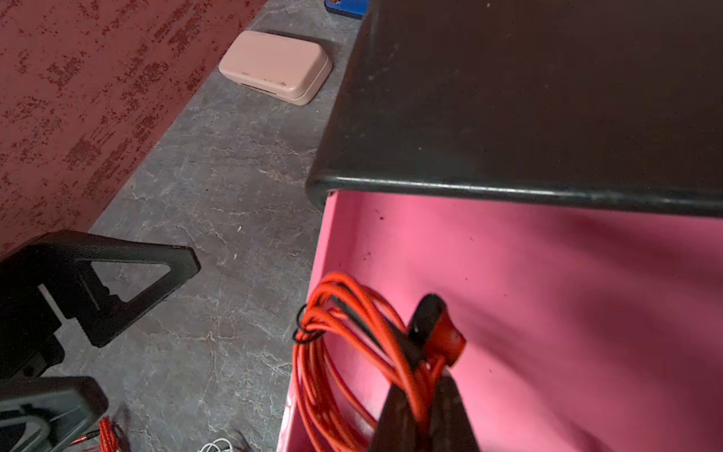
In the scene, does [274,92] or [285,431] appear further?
[274,92]

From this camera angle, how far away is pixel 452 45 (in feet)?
0.488

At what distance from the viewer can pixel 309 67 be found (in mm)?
446

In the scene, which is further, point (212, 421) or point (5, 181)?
point (5, 181)

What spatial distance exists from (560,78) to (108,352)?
19.88 inches

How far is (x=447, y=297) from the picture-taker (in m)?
0.174

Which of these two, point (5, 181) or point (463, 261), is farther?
point (5, 181)

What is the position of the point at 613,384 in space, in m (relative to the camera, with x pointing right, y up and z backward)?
(0.093, -0.054, -0.134)

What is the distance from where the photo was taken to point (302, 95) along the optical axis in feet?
1.482

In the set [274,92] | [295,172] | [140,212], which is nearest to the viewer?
[295,172]

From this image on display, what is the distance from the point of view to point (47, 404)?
0.148 metres

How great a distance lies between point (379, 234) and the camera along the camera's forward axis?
196 millimetres

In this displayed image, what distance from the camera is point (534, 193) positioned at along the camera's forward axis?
4.52 inches

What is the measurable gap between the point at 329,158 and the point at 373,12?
7.7cm

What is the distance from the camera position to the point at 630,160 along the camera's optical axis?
0.335ft

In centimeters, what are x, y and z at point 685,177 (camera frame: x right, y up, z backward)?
(9.1, 1.2, -9.4)

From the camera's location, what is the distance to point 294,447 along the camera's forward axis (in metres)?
0.169

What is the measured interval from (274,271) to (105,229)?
0.291m

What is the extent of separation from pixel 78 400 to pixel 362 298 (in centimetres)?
11.3

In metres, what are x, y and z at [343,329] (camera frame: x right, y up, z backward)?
(-0.004, -0.023, -0.099)

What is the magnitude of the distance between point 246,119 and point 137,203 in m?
0.176

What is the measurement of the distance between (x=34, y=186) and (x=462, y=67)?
24.77 inches

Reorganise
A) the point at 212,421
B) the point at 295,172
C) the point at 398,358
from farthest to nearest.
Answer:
the point at 295,172, the point at 212,421, the point at 398,358
